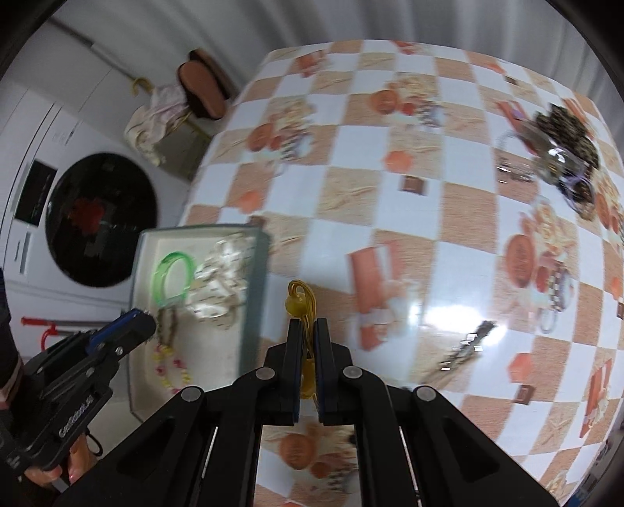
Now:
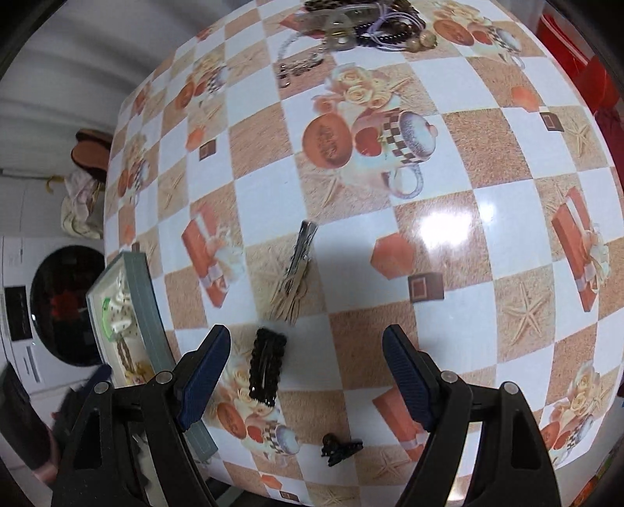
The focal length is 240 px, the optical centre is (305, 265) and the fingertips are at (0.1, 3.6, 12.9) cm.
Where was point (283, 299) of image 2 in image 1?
[436, 371]
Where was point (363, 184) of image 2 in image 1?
[528, 310]
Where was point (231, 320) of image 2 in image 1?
[376, 369]
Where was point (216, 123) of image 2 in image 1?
[428, 164]
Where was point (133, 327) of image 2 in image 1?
[226, 317]
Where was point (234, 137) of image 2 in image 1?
[447, 196]
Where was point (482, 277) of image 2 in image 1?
[549, 398]
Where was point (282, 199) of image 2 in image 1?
[475, 288]
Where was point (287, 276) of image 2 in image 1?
[452, 355]
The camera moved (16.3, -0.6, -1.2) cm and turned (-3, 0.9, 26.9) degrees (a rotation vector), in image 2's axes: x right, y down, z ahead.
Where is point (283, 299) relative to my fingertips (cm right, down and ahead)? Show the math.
In image 1: (436, 371)
Lens distortion: too large to triangulate
Estimated depth ~ 19.5 cm
Right of the camera = (x - centre x) * depth / focal length = (283 - 305) * 19.5 / 240 = -1.8 cm
Down from the camera = (y - centre y) * depth / focal length = (299 - 265) * 19.5 / 240 = 2.8 cm
Offset = (right, down, depth) - fingertips = (-1.8, 2.8, 19.5) - (0.1, 3.6, 12.9) = (-1.9, -0.8, 6.6) cm
Is that point where the fingertips would close? no
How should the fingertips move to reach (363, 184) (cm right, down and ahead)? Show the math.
In image 1: (528, 310)
Lens distortion: too large to triangulate
Estimated depth ~ 16.9 cm
Right of the camera ~ 4.3 cm
Down from the camera ~ -6.1 cm
Offset = (right, down, depth) - fingertips = (4.3, -6.1, 16.9) - (0.1, 3.6, 12.9) = (4.2, -9.7, 4.0) cm
Is that point where the fingertips would close? no
